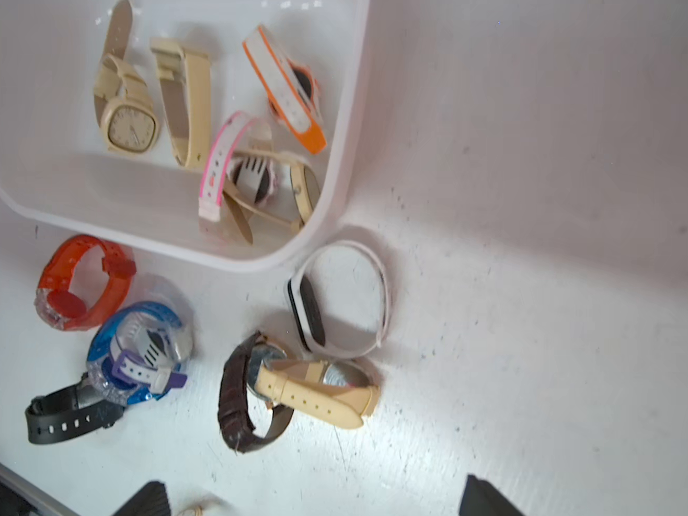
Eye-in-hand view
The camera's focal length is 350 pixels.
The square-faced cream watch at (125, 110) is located 10 inches from the end effector's fingertips.
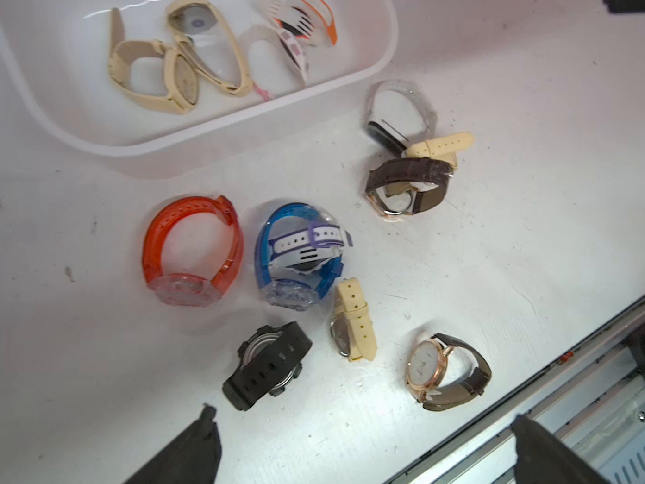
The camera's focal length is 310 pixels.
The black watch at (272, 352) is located 4 inches from the end effector's fingertips.
